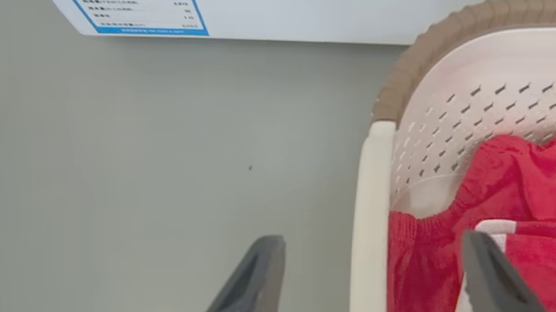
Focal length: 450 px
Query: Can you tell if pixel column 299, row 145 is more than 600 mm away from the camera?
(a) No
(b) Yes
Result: a
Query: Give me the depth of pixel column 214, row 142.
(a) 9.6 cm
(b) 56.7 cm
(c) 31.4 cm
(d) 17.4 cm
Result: c
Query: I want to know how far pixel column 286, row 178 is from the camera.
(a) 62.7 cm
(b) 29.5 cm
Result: b
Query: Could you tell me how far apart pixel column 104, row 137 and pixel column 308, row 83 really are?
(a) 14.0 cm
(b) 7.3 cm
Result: a
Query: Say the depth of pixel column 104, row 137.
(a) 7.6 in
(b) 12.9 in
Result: b
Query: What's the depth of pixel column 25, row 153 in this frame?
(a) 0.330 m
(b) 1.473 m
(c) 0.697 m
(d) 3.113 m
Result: a
